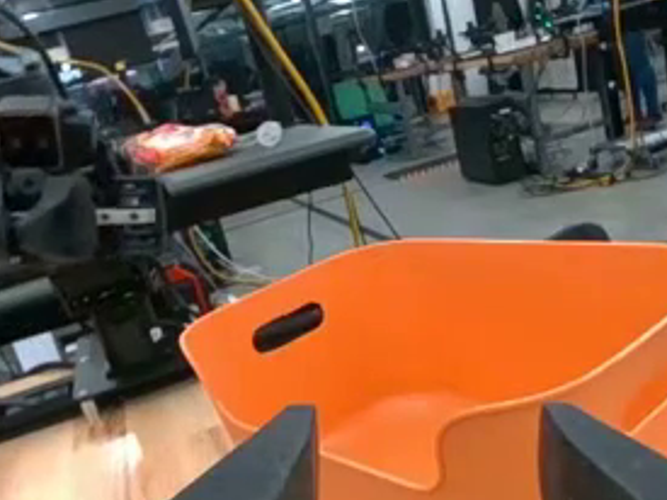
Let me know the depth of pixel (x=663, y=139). Roughly 420.2 cm from the viewpoint.
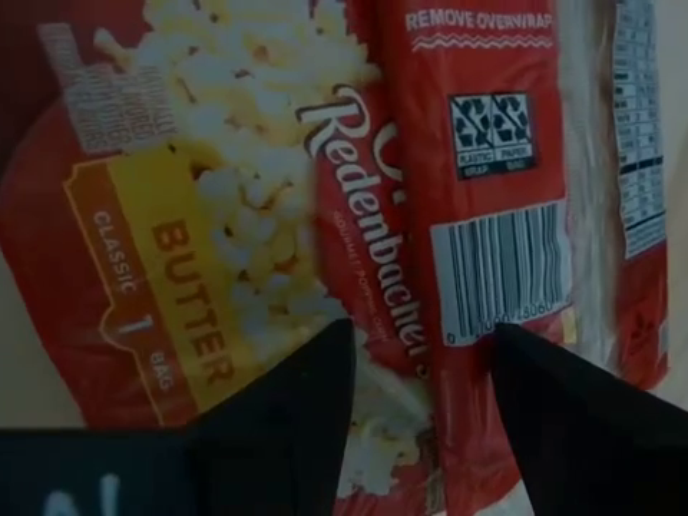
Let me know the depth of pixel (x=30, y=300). Roughly 8.5 cm from the viewpoint.
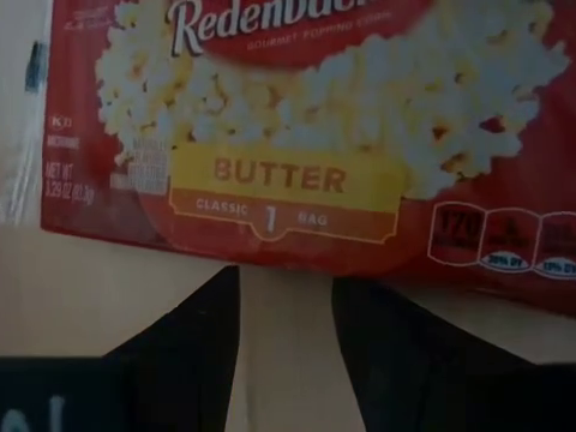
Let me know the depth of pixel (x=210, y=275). Roughly 11.1 cm from the viewpoint.
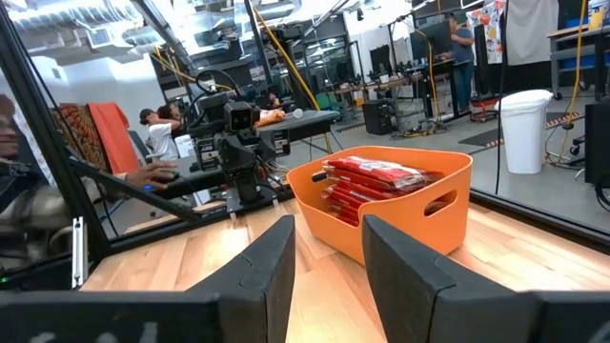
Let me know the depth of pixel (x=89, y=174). Roughly 66.1 cm from the viewpoint.
